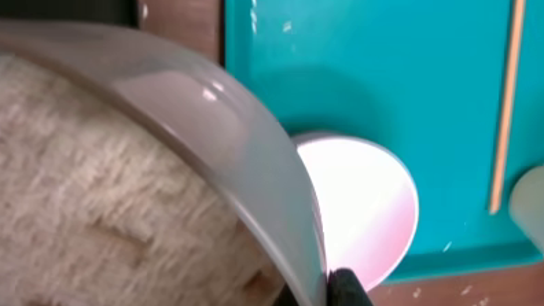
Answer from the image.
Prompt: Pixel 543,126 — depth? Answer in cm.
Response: 32.9 centimeters from the camera.

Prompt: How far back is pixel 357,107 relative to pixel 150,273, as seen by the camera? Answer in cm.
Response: 18.0 centimeters, approximately.

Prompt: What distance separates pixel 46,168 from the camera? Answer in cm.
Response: 11.2 centimeters from the camera.

